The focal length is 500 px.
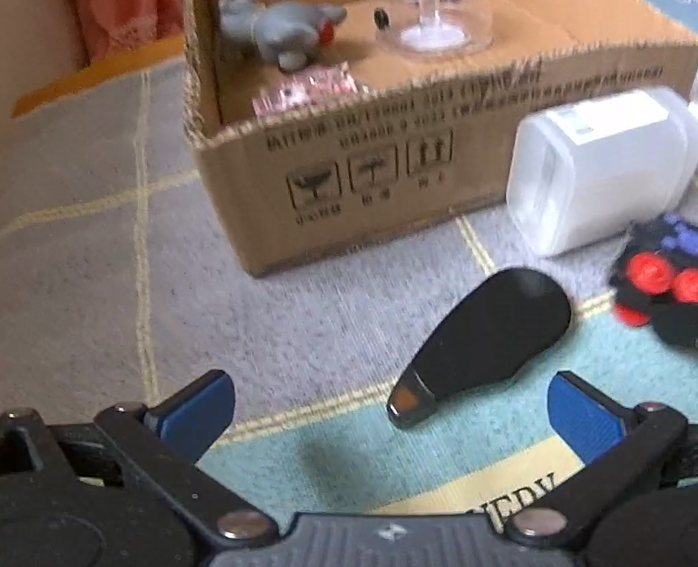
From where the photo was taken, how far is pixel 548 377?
0.184 metres

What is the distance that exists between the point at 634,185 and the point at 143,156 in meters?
0.266

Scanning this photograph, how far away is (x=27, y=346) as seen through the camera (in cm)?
20.8

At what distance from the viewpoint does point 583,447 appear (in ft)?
0.368

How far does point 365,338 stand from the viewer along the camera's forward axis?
0.203 m

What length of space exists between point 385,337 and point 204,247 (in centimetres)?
9.9

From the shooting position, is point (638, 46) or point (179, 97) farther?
point (179, 97)

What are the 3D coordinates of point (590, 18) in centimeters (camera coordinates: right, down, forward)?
(15.6, -17.3, 26.9)

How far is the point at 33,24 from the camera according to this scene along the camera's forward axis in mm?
528

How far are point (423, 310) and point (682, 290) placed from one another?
0.352 feet

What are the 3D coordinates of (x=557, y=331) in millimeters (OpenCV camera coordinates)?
(80, 19, 182)

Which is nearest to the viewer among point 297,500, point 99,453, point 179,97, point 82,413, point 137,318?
point 99,453

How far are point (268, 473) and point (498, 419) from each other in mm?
86

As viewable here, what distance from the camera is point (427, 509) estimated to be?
16.1 centimetres

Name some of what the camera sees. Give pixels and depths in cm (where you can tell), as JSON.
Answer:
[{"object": "black oval case", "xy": [485, 335], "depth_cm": 18.4}, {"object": "white plastic jar", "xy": [599, 170], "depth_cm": 17.3}, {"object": "pink keychain", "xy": [303, 97]}, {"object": "clear round container", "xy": [431, 11]}, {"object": "grey toy", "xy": [274, 29], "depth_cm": 25.9}, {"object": "cardboard box", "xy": [464, 140], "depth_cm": 19.6}]

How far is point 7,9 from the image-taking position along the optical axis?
44.3 centimetres

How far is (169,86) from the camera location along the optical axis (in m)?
0.328

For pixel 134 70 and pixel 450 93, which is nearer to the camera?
pixel 450 93
